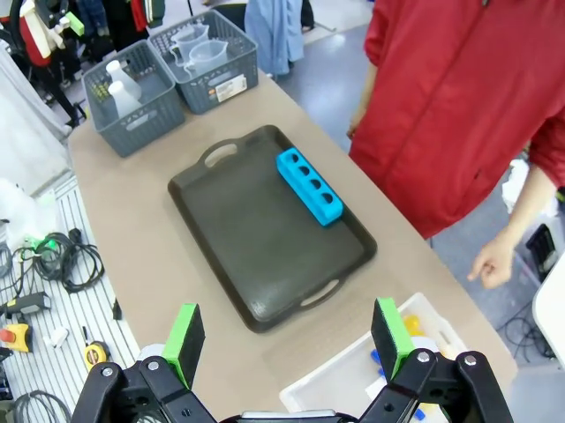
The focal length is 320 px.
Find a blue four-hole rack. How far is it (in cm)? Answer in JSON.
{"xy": [309, 187], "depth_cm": 62.8}
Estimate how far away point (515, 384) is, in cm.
110.8
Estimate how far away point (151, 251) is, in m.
0.642
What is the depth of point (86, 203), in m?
0.708
